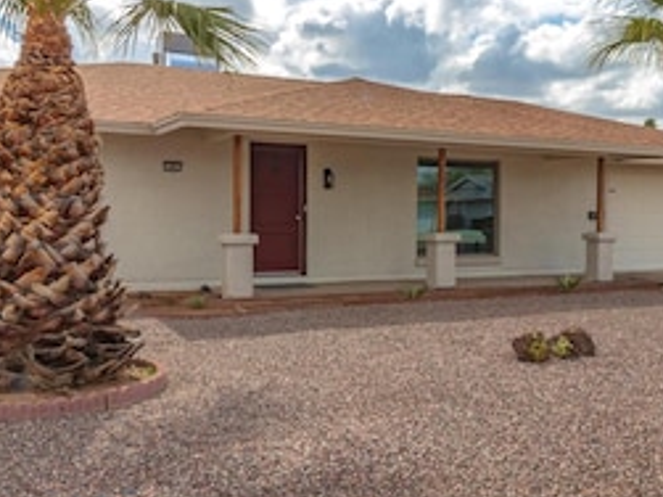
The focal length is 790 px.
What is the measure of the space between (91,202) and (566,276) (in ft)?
36.1

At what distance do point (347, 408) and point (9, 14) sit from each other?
4.93m

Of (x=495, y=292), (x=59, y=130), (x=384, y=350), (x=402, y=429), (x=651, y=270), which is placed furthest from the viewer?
(x=651, y=270)

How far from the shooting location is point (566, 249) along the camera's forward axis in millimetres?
16046

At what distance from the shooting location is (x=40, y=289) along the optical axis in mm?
6181

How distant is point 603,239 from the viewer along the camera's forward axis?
1482 cm

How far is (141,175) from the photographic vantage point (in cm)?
1304

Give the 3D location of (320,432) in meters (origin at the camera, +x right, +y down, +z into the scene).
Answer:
(-0.05, 1.22, 5.31)

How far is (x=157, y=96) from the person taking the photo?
46.8 ft

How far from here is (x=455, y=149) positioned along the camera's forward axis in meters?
13.9

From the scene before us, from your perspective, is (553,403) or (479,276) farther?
(479,276)

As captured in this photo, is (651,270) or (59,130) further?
(651,270)

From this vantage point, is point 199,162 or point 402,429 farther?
point 199,162

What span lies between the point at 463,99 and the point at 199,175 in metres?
5.95

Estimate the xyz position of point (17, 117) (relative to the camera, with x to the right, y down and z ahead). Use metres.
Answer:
(-2.40, -1.01, 6.43)

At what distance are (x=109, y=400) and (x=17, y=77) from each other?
2.59m

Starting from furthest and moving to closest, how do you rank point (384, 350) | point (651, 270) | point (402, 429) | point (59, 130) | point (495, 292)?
1. point (651, 270)
2. point (495, 292)
3. point (384, 350)
4. point (59, 130)
5. point (402, 429)

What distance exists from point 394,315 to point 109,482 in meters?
6.53

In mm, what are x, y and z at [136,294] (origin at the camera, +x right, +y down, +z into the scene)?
(-3004, 731, 12810)

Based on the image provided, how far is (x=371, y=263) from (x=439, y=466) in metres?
9.84

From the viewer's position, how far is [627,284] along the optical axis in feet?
48.5

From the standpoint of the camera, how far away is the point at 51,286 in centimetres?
622

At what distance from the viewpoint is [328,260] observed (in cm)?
1402
